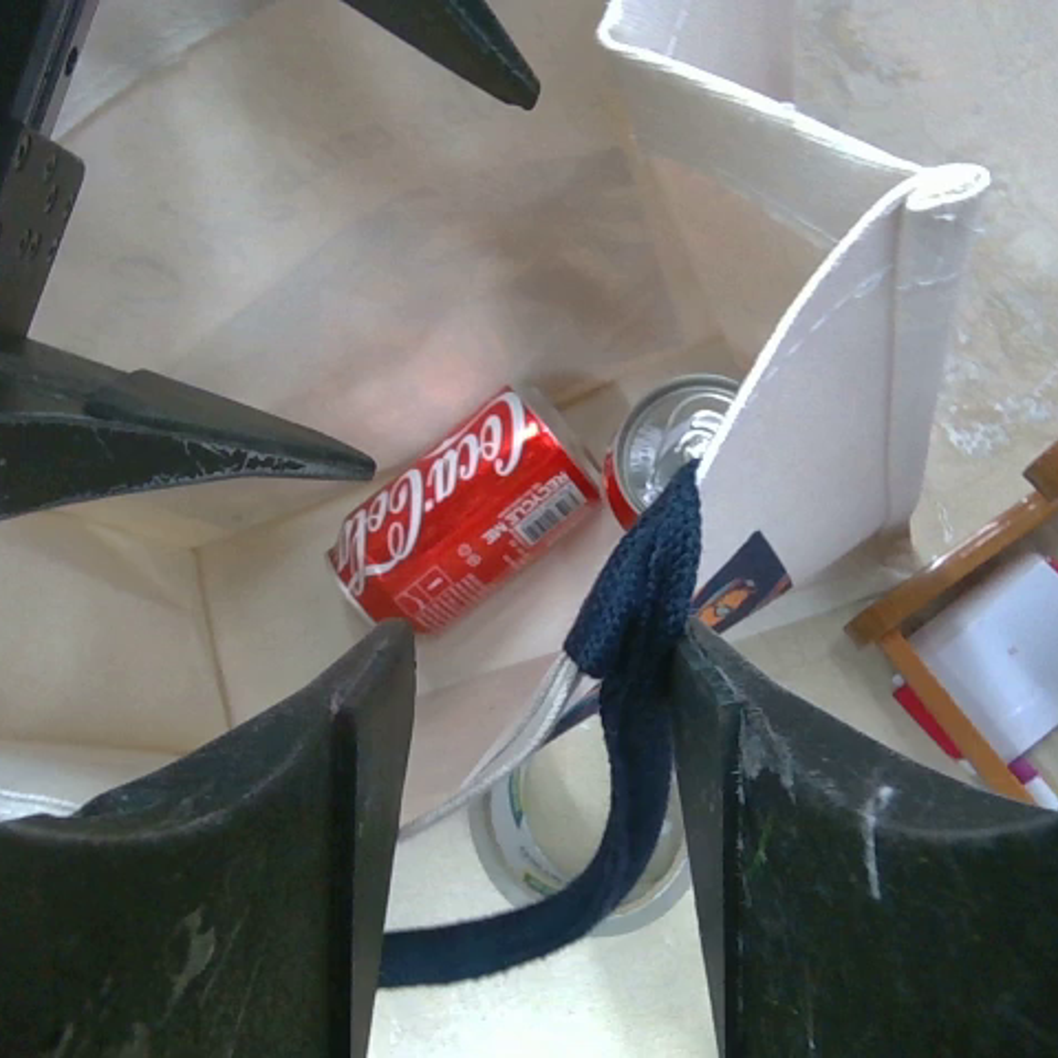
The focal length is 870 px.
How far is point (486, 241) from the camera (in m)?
0.311
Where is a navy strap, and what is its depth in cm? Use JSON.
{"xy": [631, 622], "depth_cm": 13.2}
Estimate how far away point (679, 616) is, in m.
0.134
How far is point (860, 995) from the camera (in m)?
0.064
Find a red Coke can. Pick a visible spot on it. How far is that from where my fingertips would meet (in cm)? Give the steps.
Where the fingertips would meet: at (539, 632), depth ≈ 15.0 cm
Red Coke can: at (479, 508), depth ≈ 34.7 cm
Forward = object depth - fingertip depth = 34.7 - 15.0 = 19.7 cm
Right of the fingertips ≈ -2.5 cm
Down from the fingertips ≈ -2.9 cm
Total distance = sqrt(forward^2 + right^2 + down^2) = sqrt(19.7^2 + (-2.5)^2 + (-2.9)^2) = 20.1 cm
